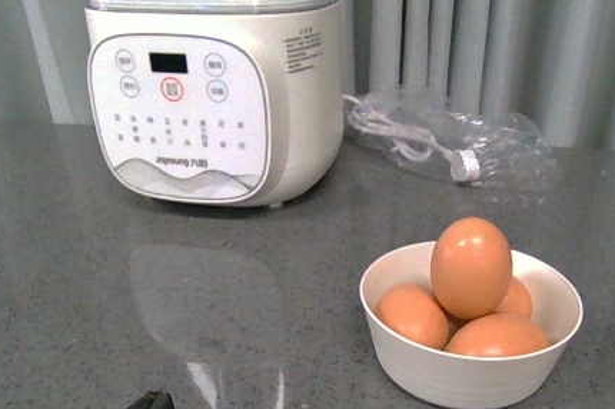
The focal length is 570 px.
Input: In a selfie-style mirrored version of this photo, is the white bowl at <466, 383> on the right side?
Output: no
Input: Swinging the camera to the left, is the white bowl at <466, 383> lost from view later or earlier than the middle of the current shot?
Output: earlier
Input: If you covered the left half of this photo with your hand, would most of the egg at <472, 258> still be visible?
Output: yes
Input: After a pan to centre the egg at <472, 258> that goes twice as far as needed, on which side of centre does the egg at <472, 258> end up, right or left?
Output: left
